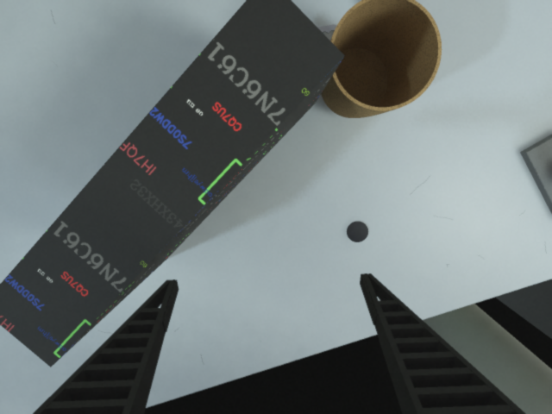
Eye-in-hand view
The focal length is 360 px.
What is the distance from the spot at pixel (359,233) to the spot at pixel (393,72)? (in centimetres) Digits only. 14.8
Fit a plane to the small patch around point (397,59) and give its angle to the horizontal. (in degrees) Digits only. 88
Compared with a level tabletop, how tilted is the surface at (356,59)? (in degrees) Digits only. 0
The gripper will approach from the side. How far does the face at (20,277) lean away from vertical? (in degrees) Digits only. 90
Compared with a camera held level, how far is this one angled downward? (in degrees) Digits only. 80
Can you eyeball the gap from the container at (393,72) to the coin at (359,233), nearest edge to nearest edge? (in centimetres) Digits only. 9.7
